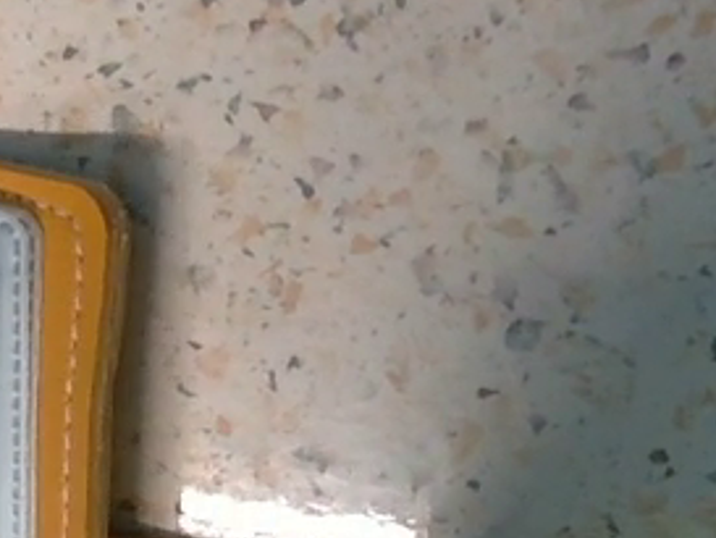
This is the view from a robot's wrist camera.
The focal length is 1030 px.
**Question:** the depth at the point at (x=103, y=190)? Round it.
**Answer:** roughly 11 cm

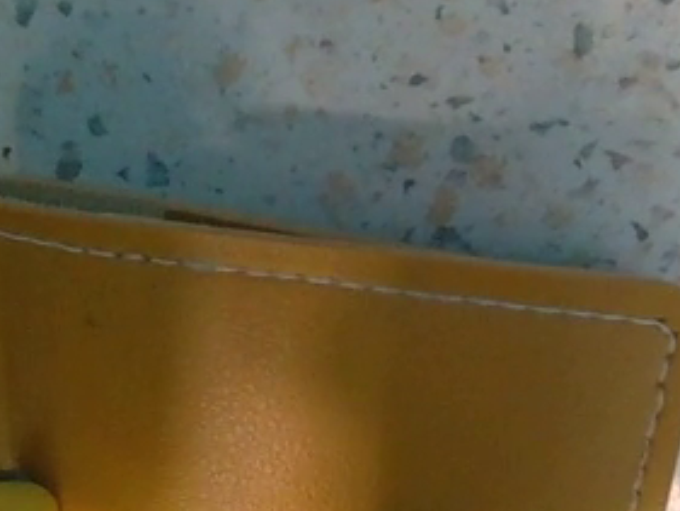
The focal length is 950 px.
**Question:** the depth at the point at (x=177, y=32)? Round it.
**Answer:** roughly 10 cm

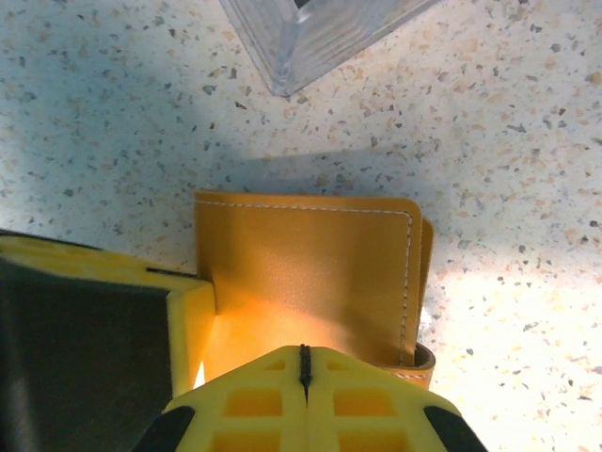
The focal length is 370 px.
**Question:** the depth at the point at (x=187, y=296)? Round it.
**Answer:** roughly 10 cm

